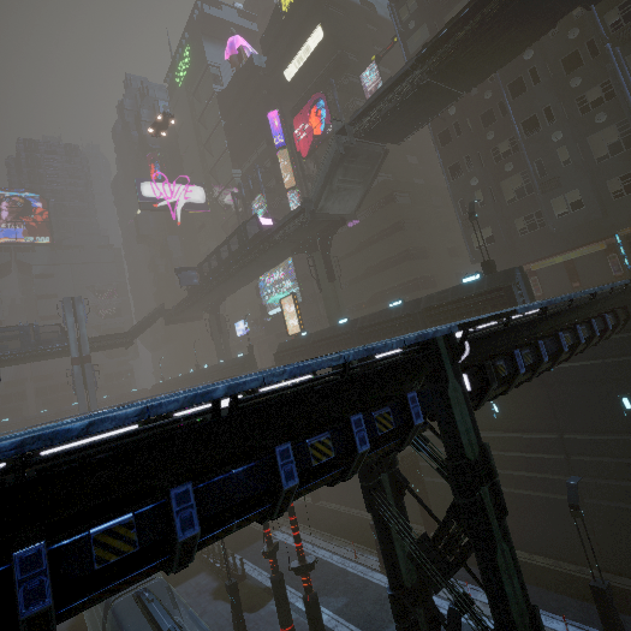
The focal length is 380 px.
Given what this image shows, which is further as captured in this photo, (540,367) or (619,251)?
(619,251)

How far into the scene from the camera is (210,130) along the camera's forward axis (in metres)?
74.3

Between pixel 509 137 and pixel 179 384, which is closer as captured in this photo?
pixel 509 137

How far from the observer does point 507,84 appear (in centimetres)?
2661

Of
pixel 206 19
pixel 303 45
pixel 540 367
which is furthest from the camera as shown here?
pixel 206 19

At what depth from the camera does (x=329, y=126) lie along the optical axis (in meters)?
39.7

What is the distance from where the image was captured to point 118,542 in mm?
3952

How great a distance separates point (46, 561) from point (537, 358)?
10.4 m

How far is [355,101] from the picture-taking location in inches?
1588

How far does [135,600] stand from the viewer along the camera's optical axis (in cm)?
1511

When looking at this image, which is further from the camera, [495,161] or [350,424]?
[495,161]

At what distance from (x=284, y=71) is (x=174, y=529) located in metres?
53.2

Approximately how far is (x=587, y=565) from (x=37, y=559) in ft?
75.5

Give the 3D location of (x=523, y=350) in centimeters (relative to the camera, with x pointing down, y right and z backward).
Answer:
(82, 514, -964)

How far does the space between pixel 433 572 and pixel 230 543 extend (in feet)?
87.3

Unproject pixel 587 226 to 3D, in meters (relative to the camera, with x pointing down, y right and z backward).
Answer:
(-6.05, 18.13, -25.56)

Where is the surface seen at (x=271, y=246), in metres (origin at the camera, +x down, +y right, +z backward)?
(-6.78, -4.31, -36.84)

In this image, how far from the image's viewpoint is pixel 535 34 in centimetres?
2035

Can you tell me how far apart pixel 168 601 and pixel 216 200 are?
71274 mm

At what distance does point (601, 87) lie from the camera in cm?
2385

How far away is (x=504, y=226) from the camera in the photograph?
29.0 metres

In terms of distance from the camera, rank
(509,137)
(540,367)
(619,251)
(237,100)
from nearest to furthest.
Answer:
(540,367)
(619,251)
(509,137)
(237,100)

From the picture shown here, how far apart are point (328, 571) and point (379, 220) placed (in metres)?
29.4
